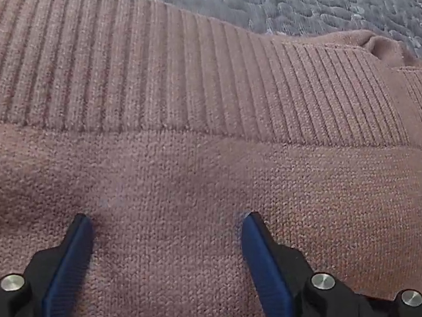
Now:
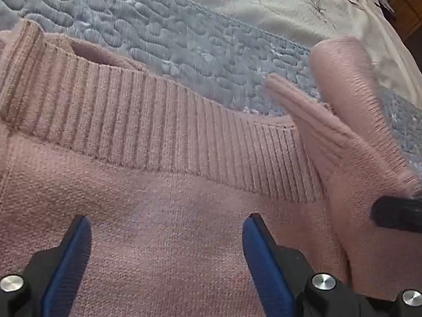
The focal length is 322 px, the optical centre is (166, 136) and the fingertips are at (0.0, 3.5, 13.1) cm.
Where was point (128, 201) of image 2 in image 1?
[76, 184]
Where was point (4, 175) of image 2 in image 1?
out of view
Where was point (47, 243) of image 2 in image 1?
out of view
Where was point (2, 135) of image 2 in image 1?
out of view
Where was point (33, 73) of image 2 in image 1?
out of view
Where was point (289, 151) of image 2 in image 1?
[339, 76]
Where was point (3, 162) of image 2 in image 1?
out of view
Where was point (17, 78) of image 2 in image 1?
out of view
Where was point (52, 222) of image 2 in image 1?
out of view
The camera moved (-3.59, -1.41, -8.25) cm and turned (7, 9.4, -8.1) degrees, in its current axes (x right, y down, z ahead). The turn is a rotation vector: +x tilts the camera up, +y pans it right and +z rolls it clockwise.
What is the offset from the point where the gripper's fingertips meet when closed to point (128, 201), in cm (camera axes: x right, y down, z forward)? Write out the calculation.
Match in image 1: (76, 184)
Lens distortion: small
Without the rotation = (76, 184) rotated by (-7, -9.4, 8.1) degrees = (3, 211)
Shift in x = 3 − 128 = -125 px
Pixels from centre = 3 − 166 = -163 px
Depth = (focal length × move right − pixels from centre × move ahead) ÷ shift = (322 × (-3.59) − (-163) × (-8.25)) ÷ (-125) = (-1155.98 − 1344.75) ÷ (-125) = -2500.73 ÷ (-125) = 20.0 cm
Right of the camera = (x − centre x) × depth ÷ focal length = (128 − 166) × 20.0 ÷ 322 = -2.4 cm
Down from the camera = (y − centre y) × depth ÷ focal length = (201 − 136) × 20.0 ÷ 322 = 4.0 cm
From the fingertips = (right, down, depth) − fingertips = (-2.4, 4.0, 20.0) − (0.0, 3.5, 13.1) = (-2.4, 0.5, 6.9) cm
Is that point where the fingertips would close? no
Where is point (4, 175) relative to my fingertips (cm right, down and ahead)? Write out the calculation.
Match in image 1: out of view, so can't triangulate
Estimated depth ≈ 15.4 cm
Right of the camera ≈ -8.6 cm
Down from the camera ≈ 2.0 cm
From the fingertips = (right, down, depth) − fingertips = (-8.6, 2.0, 15.4) − (0.0, 3.5, 13.1) = (-8.6, -1.5, 2.3) cm
Is that point where the fingertips would close? no
